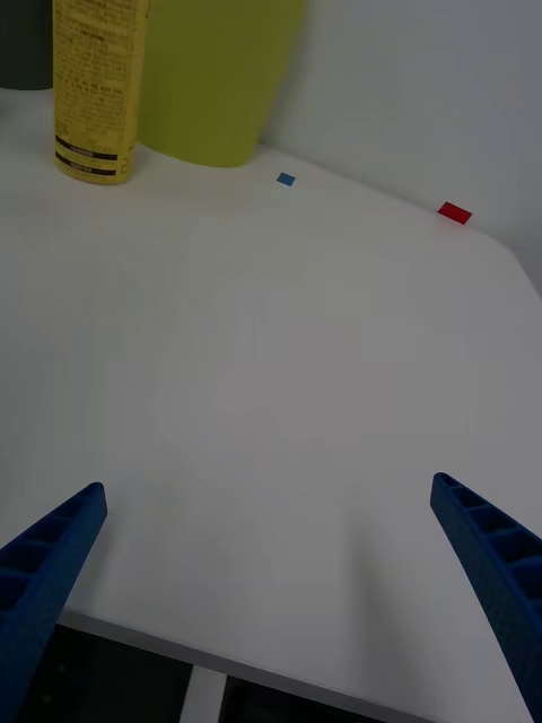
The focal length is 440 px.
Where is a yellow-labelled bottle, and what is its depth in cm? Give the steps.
Location: (102, 90)
Edge pixels: (54, 92), (140, 92)
Size in the image = 140 − 54 = 86 px
Actual size ≈ 6.3 cm
Depth = focal length × actual size ÷ size in the image = 440 × 6.3 ÷ 86 = 32.2 cm
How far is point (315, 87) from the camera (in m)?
0.560
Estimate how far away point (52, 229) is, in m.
0.311
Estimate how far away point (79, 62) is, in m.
0.313
